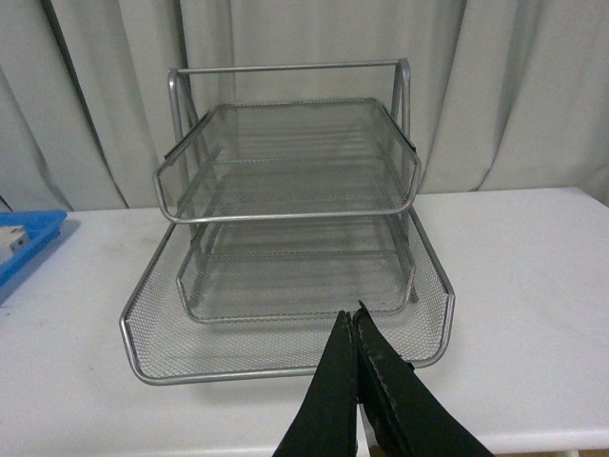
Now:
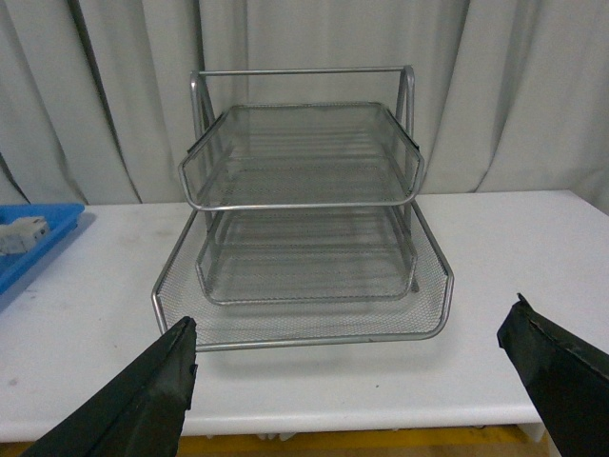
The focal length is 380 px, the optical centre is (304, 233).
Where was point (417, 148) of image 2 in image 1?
[413, 149]
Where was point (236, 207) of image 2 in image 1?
[217, 218]
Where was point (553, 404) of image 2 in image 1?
on the gripper
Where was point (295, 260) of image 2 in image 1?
[286, 269]
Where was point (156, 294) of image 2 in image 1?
[125, 320]
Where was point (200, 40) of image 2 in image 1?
[182, 35]
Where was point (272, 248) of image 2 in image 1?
[263, 256]
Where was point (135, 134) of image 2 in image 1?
[117, 137]
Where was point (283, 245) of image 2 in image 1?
[274, 252]
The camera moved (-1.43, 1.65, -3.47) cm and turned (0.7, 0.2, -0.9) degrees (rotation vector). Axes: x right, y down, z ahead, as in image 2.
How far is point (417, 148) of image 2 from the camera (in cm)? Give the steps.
Same point in image 1: (413, 149)
Lens distortion: small
Corrected for the turn = (413, 149) rotated by (-0.7, -0.2, 0.9) degrees = (413, 156)
Parallax in y = 156 - 148 = 8 px, too small to triangulate
Depth ≈ 43.9 cm
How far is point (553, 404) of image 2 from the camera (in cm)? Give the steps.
Same point in image 1: it moves with the camera, so can't triangulate
Depth ≈ 8.3 cm
